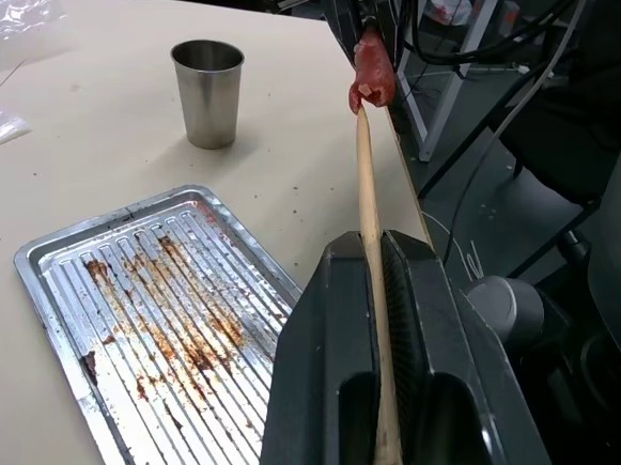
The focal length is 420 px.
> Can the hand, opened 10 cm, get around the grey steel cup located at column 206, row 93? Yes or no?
yes
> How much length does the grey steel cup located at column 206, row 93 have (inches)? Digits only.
4.0
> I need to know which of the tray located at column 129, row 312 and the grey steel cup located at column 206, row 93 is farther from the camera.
grey steel cup
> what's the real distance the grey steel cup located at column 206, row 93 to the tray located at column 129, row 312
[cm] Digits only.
19.3
